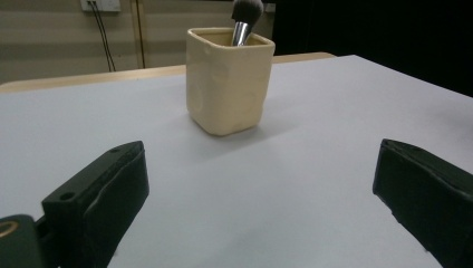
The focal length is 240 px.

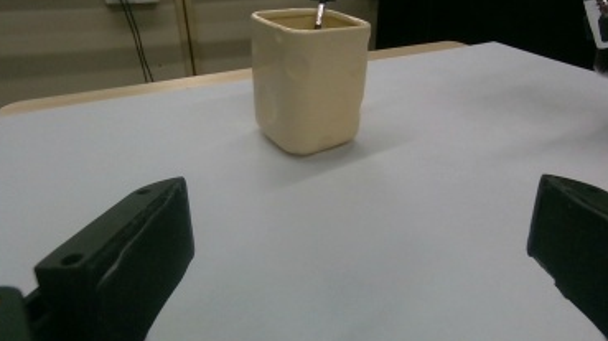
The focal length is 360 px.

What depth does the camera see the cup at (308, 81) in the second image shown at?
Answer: 27.4 cm
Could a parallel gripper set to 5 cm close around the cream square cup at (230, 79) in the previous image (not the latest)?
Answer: no
